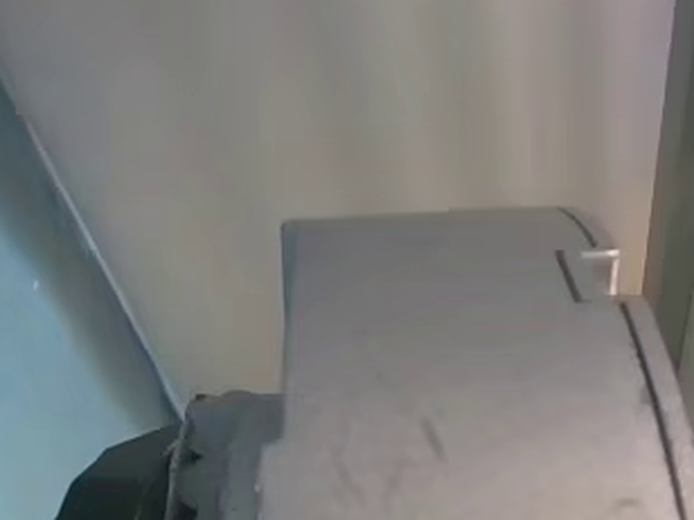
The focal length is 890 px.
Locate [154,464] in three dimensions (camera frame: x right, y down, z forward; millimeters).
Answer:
(-18, 19, 79)

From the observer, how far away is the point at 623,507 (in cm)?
6.5

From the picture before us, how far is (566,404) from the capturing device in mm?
70

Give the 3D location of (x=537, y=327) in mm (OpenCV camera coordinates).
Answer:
(16, 6, 75)

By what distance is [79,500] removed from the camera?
0.244ft

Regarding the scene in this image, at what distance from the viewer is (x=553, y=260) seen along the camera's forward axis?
8.1 centimetres

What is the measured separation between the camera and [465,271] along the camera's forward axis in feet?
0.265

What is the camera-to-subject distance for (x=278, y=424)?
72 mm

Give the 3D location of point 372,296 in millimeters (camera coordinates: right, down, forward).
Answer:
(2, 3, 79)

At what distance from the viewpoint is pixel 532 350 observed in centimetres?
7.3

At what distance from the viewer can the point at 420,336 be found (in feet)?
0.245

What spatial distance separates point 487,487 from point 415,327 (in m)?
0.016

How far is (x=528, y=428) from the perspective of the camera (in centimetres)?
6.8
